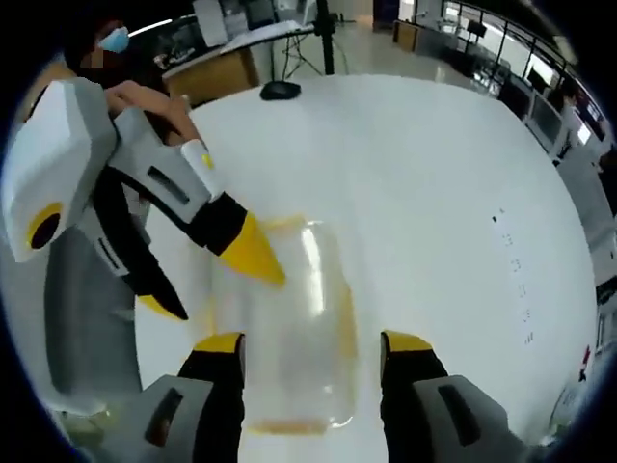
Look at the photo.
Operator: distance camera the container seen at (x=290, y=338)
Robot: approx. 0.199 m
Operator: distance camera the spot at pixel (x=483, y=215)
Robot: approx. 0.232 m
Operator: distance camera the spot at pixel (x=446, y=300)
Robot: approx. 0.195 m
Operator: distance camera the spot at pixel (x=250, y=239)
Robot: approx. 0.104 m
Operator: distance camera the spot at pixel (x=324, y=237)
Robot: approx. 0.242 m
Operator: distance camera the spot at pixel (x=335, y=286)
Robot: approx. 0.217 m
